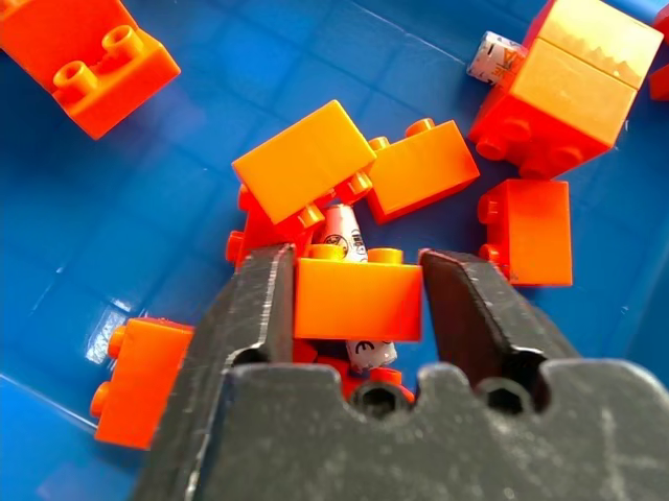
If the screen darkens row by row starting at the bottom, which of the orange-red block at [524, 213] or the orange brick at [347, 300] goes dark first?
the orange brick
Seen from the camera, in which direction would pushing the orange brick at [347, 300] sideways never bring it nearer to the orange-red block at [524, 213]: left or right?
left
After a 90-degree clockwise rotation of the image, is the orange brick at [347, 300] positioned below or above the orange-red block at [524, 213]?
above
